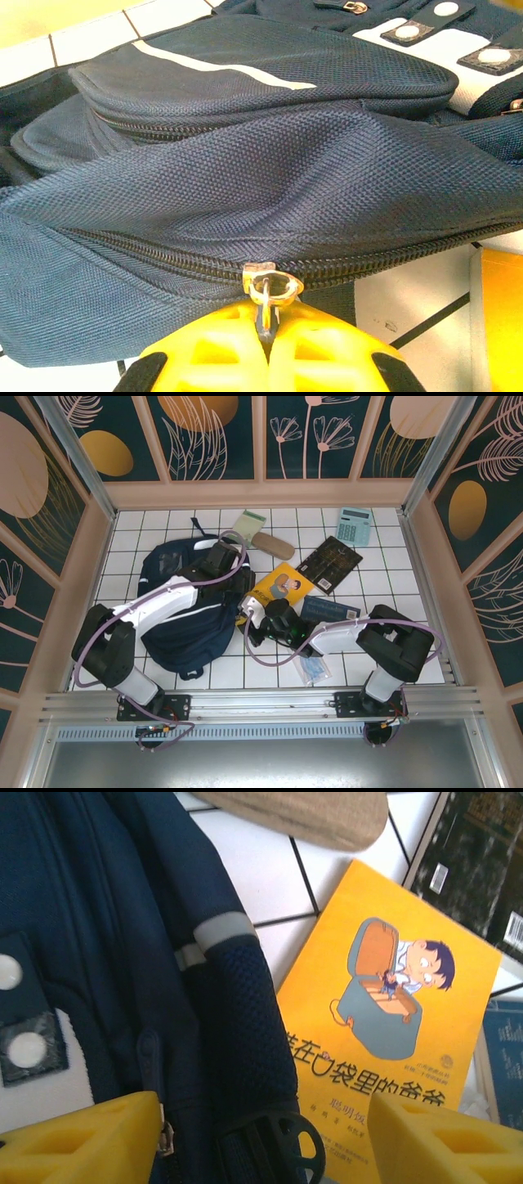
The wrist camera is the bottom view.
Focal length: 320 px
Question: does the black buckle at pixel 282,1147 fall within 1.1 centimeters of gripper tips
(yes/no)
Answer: no

